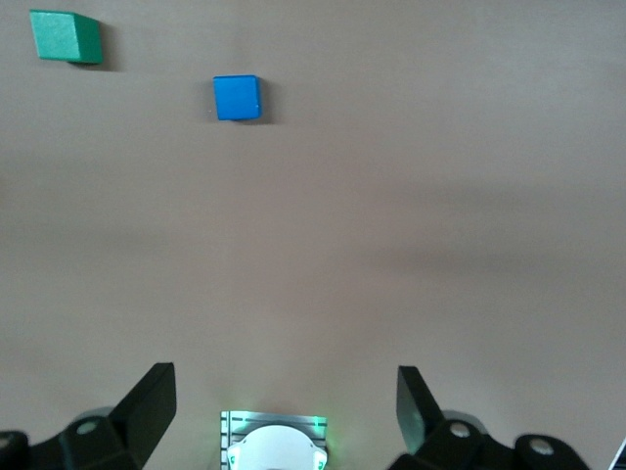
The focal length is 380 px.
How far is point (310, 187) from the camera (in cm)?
54.1
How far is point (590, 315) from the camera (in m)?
0.63
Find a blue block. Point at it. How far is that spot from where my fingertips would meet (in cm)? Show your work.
Where the fingertips would meet: pixel (290, 374), depth ≈ 16.4 cm
Blue block: pixel (238, 92), depth ≈ 45.2 cm
Ahead = object depth − fingertip depth = 45.2 − 16.4 = 28.8 cm
Right of the fingertips ≈ -8.2 cm
Down from the fingertips ≈ -23.2 cm
Total distance = √(ahead² + right² + down²) = √(28.8² + (-8.2)² + (-23.2)²) = 37.9 cm
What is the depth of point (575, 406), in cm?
70.0
